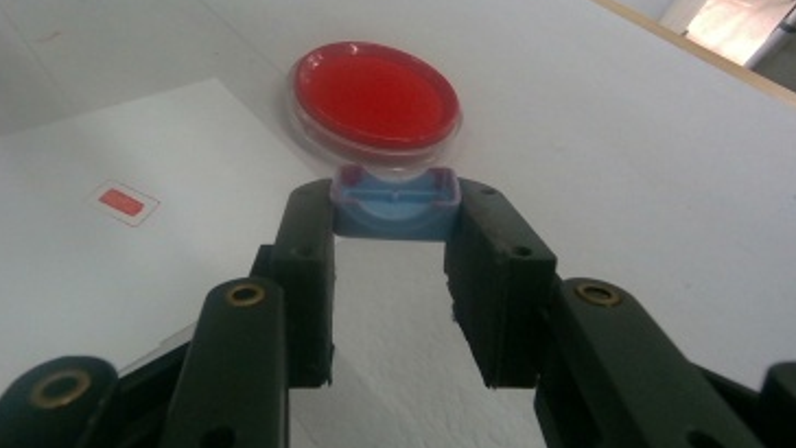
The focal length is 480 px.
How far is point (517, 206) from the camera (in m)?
0.199
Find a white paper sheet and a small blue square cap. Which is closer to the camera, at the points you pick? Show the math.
White paper sheet: at (20, 237), depth ≈ 14.6 cm
Small blue square cap: at (394, 202), depth ≈ 8.3 cm
Comparison: 8.3 < 14.6
Closer to the camera: small blue square cap
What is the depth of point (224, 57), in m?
0.232
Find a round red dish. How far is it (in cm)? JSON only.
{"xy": [375, 97], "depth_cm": 21.2}
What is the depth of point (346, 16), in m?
0.286
